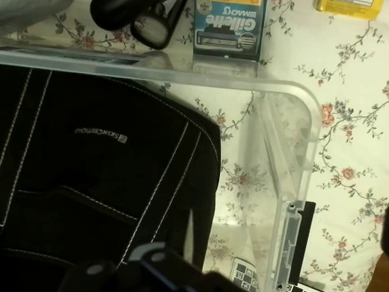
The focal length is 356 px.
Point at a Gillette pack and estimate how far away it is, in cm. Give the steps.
Location: (227, 27)
Opposite edges: (194, 22), (260, 30)
Span in the image = √((260 − 194)² + (30 − 22)²) = 66 px
Physical span ≈ 9.2 cm
Distance = focal length × physical span ÷ span in the image = 356 × 9.2 ÷ 66 = 49.6 cm
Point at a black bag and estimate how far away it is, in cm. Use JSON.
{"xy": [80, 159], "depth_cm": 45.7}
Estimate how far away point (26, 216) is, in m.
0.460
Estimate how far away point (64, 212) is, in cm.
44.3
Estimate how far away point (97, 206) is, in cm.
42.2
